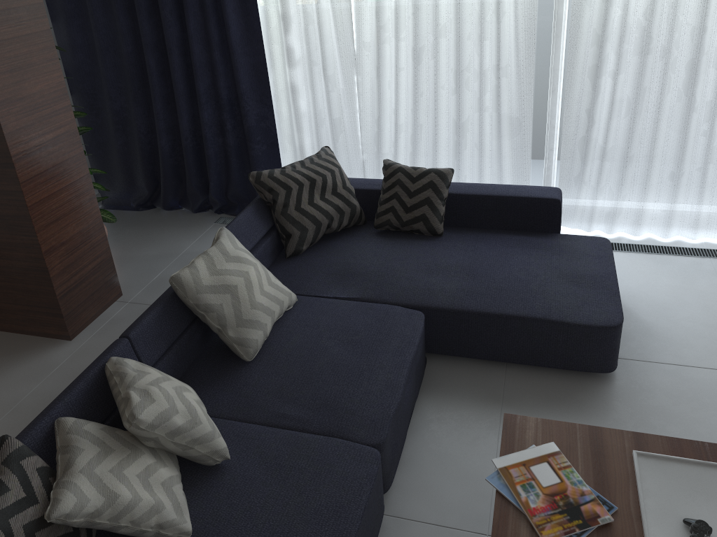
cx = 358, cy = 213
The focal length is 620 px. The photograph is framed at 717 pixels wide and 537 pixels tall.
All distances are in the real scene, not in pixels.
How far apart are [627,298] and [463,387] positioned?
3.77ft

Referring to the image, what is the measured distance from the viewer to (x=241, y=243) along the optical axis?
2.80 m

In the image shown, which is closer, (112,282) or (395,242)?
(395,242)

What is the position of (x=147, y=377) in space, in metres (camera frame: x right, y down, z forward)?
(-0.69, 0.54, 2.02)

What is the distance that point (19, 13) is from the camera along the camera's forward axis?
2847 millimetres

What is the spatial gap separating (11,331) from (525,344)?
2.73m

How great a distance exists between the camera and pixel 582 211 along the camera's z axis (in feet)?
12.9

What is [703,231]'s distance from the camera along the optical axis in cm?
378

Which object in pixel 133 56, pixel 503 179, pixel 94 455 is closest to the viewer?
pixel 94 455

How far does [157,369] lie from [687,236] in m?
3.18

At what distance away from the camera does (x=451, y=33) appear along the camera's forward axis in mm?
3757

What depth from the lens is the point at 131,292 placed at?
370 cm

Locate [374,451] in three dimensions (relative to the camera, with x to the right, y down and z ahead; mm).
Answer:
(55, 801, 2079)

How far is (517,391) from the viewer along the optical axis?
8.88 feet

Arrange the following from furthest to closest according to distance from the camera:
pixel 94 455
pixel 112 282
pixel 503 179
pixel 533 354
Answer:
pixel 503 179 → pixel 112 282 → pixel 533 354 → pixel 94 455

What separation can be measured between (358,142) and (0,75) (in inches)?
84.8

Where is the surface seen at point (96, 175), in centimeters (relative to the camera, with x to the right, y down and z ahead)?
(-206, -30, 487)

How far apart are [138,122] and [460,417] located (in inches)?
125

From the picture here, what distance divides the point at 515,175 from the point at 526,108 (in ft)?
1.49

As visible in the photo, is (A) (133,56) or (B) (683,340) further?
(A) (133,56)

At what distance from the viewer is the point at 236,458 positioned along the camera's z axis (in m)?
2.07

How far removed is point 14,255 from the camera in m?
3.13

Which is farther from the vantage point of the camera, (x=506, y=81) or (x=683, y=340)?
(x=506, y=81)
